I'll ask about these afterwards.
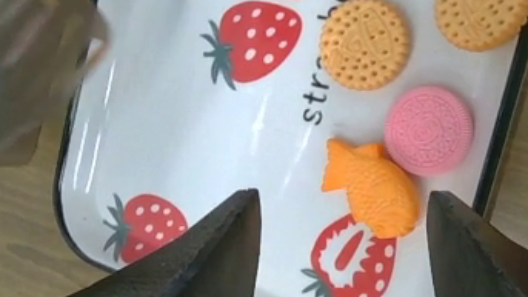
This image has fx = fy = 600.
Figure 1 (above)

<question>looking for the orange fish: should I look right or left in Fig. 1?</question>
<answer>right</answer>
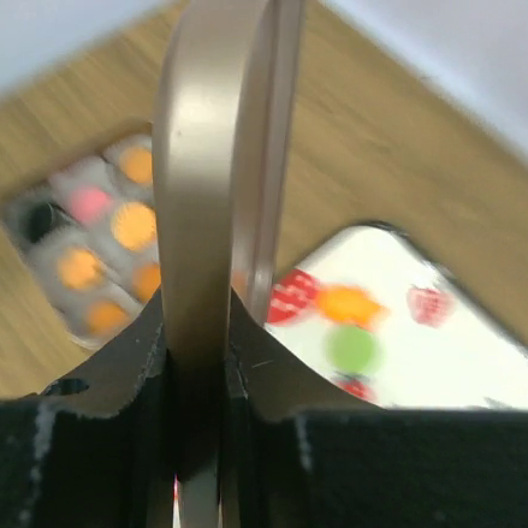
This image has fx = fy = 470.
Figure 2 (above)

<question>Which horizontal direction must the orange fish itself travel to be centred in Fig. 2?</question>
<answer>left</answer>
